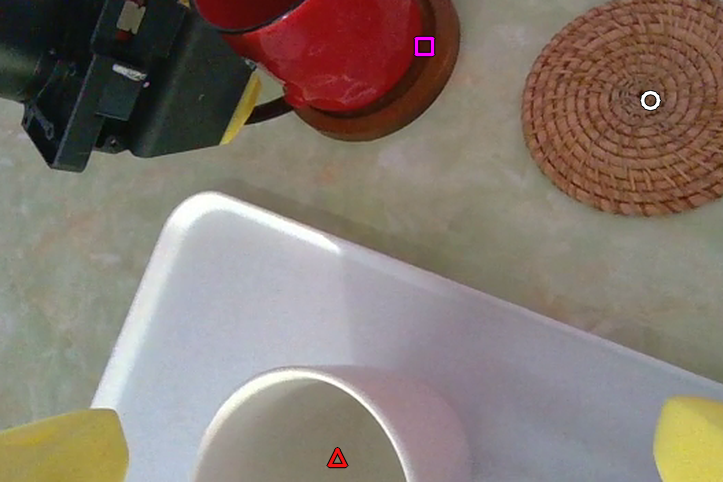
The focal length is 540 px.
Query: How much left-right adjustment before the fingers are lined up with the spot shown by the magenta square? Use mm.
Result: Right: 22mm
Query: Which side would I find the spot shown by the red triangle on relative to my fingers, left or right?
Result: Left
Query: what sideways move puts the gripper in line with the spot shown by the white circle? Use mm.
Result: Right: 120mm
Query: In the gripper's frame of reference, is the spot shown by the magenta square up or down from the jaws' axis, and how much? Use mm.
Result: Up: 37mm
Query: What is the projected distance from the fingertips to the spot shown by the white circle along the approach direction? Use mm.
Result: 170mm
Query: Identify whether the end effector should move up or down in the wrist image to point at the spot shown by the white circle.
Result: Up
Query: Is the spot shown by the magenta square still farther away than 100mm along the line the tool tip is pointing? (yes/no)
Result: Yes
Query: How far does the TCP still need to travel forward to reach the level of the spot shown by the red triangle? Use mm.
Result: 99mm
